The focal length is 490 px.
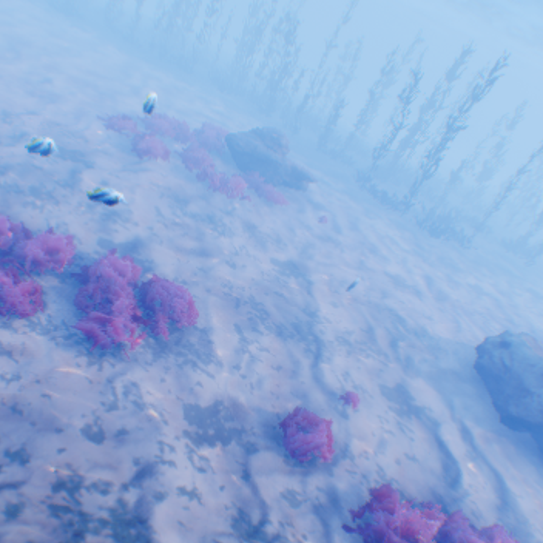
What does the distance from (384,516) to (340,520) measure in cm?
71

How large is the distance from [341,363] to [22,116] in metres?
13.0

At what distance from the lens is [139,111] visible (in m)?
22.5

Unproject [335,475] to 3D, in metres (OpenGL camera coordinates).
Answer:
(1.11, -3.62, -8.46)

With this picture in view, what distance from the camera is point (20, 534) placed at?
4.51 m

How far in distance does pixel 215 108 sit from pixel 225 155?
8.39 metres

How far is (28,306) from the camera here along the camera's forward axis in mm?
8343

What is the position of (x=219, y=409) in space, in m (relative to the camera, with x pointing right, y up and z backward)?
(-0.94, -2.51, -8.61)

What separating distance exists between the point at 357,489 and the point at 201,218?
967 centimetres

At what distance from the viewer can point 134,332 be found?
29.4 feet

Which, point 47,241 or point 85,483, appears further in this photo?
point 47,241

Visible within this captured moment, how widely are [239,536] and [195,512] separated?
64 centimetres

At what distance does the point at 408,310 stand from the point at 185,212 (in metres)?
7.81

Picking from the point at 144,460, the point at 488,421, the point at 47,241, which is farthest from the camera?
the point at 488,421

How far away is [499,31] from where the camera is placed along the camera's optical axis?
56311 mm

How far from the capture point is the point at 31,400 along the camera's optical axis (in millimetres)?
6843

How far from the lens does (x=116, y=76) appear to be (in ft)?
85.8

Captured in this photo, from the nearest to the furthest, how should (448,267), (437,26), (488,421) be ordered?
(488,421)
(448,267)
(437,26)

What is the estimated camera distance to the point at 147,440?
7.08 m

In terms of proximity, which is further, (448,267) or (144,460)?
(448,267)

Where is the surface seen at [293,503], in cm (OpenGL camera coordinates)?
(34, -361, -734)

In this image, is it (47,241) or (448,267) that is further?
(448,267)

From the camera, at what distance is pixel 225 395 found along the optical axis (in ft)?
29.6
